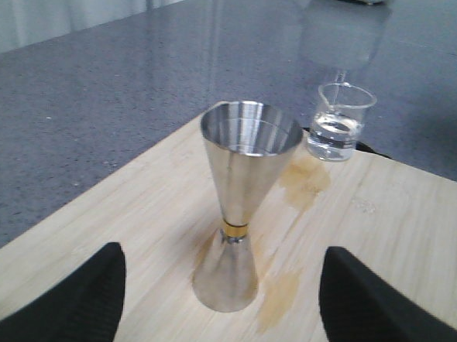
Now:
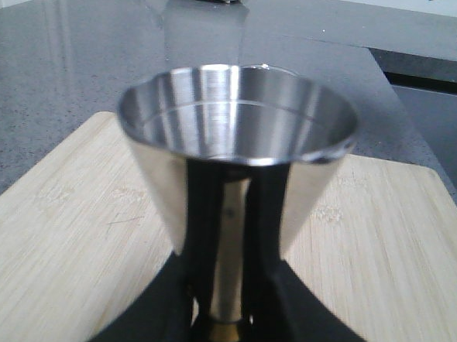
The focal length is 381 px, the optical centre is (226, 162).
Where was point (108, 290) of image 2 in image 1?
[198, 214]
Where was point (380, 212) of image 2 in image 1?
[411, 215]
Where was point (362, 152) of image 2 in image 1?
[433, 167]
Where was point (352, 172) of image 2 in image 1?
[405, 181]
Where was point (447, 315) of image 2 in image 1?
[421, 292]
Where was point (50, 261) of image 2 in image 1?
[171, 190]
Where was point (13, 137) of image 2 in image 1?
[164, 110]
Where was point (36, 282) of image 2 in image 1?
[162, 200]
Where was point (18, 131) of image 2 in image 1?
[168, 106]
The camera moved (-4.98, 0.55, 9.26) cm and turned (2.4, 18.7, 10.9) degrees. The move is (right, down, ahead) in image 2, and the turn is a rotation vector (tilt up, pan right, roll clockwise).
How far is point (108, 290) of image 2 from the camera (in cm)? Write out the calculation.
Match in image 1: (198, 214)
Lens distortion: small
Without the rotation = (198, 214) rotated by (-2.4, -18.7, -10.9) degrees = (79, 252)
Parallax in y = 252 − 290 = -38 px
Pixels from centre = 252 − 162 = 90 px
Depth = (focal length × move down − pixels from centre × move ahead) ÷ parallax = (381 × 0.55 − 90 × 9.26) ÷ (-38) = (209.55 − 833.4) ÷ (-38) = -623.85 ÷ (-38) = 16.4 cm
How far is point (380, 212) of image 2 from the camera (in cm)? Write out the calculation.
Match in image 1: (411, 215)
Lens distortion: small
Without the rotation = (411, 215) rotated by (-2.4, -18.7, -10.9) degrees = (283, 204)
Parallax in x = 283 − 380 = -97 px
Pixels from centre = 283 − 226 = 57 px
Depth = (focal length × move right − pixels from centre × move ahead) ÷ parallax = (381 × (-4.98) − 57 × 9.26) ÷ (-97) = (-1897.38 − 527.82) ÷ (-97) = -2425.2 ÷ (-97) = 25.0 cm
